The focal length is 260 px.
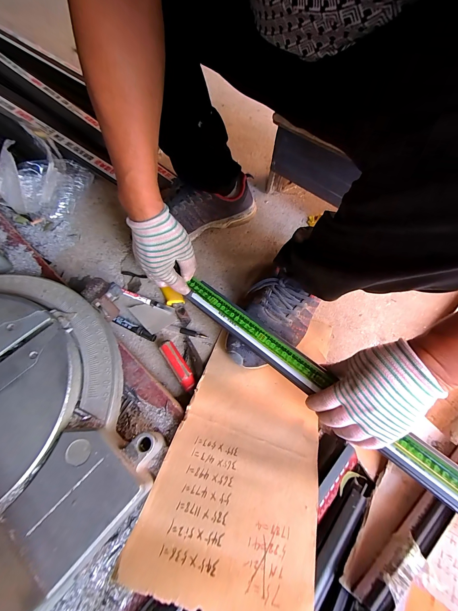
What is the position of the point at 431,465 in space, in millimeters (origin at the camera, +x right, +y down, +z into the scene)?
(243, 191, 317)

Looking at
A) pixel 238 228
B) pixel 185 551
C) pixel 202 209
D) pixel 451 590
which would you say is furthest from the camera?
pixel 238 228

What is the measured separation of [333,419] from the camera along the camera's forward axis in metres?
0.329

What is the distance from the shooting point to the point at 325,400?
13.04 inches

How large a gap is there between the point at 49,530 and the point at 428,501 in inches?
16.86

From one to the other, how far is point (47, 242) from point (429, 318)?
79.4cm

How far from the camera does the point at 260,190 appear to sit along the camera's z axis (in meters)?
0.688

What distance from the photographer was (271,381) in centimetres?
42.8

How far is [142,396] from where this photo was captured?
38.8cm

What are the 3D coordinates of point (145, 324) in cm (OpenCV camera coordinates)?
(-14.5, 3.2, 46.2)

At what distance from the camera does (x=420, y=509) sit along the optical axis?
1.072 feet

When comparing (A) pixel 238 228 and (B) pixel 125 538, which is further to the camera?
(A) pixel 238 228

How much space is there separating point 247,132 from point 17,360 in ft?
2.715

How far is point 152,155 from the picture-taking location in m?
0.337

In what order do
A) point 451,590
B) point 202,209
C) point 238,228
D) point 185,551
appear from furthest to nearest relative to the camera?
point 238,228 → point 202,209 → point 451,590 → point 185,551

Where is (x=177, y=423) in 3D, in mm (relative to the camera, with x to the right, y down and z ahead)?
(-72, 165, 371)

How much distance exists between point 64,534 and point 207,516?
14.0 centimetres

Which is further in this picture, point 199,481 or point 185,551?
point 199,481

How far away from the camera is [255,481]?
32.1 centimetres

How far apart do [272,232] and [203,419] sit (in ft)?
1.398

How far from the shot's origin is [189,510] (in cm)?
29.3

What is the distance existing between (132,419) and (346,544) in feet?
1.008

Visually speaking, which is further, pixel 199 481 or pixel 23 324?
pixel 23 324
